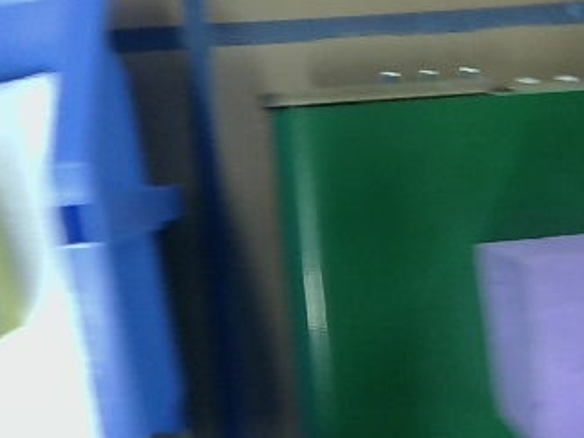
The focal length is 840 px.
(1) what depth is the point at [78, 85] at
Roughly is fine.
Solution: The depth is 10 inches.
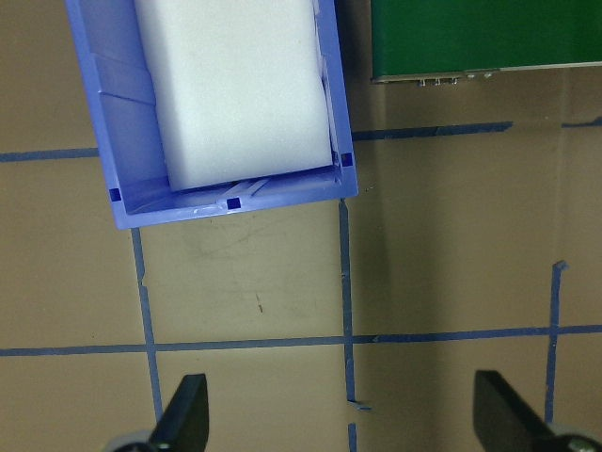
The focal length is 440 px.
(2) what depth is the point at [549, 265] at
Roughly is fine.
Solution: The depth is 19 inches.
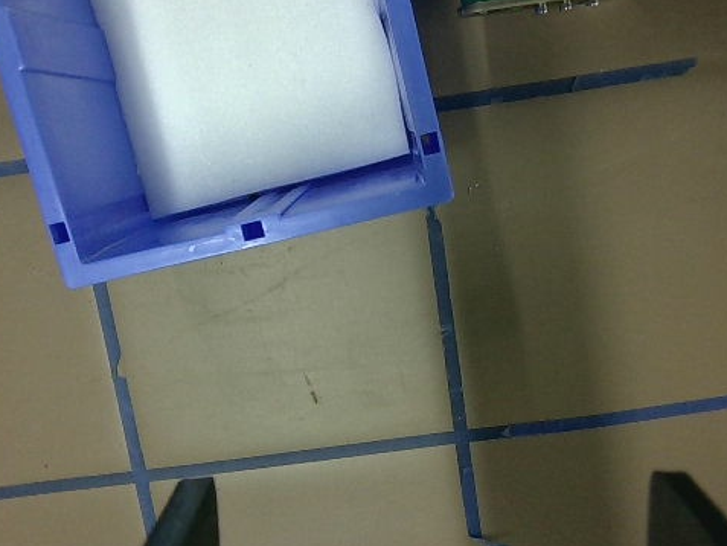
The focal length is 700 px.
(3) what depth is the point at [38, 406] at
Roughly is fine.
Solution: The depth is 21 inches.
